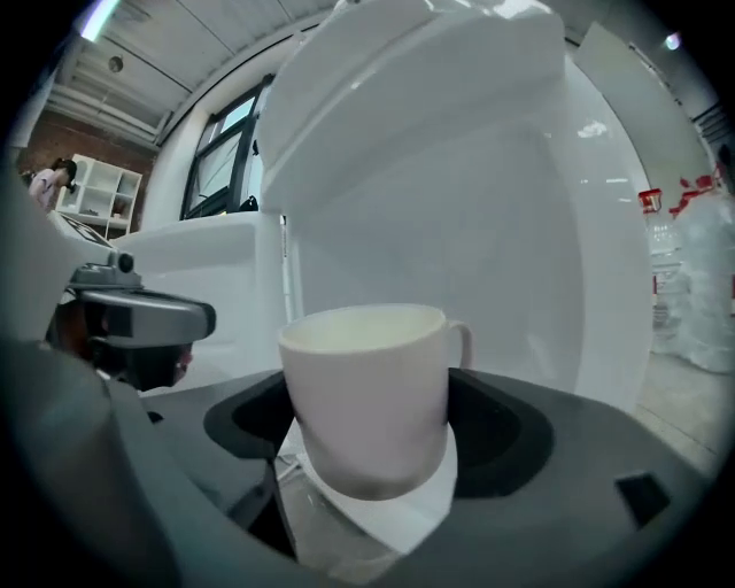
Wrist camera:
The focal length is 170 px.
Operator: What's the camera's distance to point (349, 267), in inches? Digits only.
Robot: 6.8
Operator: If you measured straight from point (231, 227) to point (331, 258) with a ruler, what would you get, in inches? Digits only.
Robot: 5.8
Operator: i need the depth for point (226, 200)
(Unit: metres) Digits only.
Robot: 1.036
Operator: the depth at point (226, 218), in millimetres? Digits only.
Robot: 179
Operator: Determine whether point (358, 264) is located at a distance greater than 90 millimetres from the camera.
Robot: Yes.
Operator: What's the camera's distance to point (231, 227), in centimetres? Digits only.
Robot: 18.4
